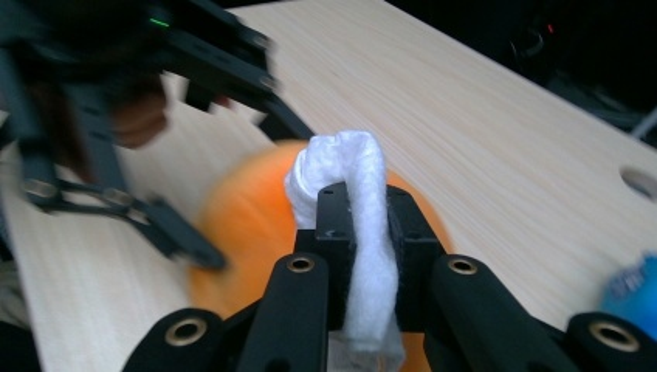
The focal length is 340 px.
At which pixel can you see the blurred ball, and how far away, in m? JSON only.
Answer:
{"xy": [250, 225], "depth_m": 0.111}

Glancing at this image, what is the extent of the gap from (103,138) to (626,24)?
2197mm

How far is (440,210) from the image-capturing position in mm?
299

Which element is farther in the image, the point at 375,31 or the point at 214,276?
the point at 375,31

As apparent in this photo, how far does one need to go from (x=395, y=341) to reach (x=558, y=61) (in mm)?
1706

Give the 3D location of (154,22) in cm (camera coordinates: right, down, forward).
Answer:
(-7.4, -7.0, 14.3)

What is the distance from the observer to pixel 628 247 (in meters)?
0.298

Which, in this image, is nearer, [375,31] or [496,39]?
[375,31]

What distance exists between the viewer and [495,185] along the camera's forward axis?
0.329m

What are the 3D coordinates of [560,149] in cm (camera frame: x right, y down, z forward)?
(26.6, -4.2, 38.4)

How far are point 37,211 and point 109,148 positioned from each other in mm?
181

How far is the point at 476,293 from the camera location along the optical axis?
0.059 meters

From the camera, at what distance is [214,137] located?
32.5 centimetres

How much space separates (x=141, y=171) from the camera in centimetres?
28.5

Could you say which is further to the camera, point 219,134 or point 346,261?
point 219,134

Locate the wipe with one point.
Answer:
(352,174)

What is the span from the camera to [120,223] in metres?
0.248

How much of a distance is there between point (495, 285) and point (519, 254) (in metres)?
0.253

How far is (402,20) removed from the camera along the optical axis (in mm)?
581
